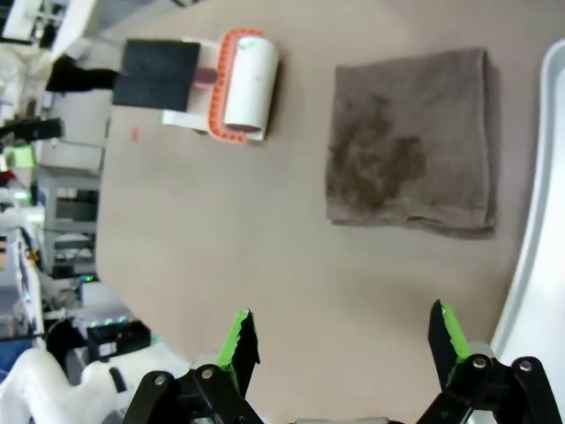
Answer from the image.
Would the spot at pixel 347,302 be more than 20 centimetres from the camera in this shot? Yes
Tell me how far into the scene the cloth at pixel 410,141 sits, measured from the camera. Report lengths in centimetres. 25.2 centimetres
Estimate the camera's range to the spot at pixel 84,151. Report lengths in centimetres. 215.9 centimetres
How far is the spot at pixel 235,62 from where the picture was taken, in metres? 0.320 metres
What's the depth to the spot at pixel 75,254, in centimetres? 168.4 centimetres
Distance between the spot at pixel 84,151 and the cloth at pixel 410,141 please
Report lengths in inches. 100.3 inches
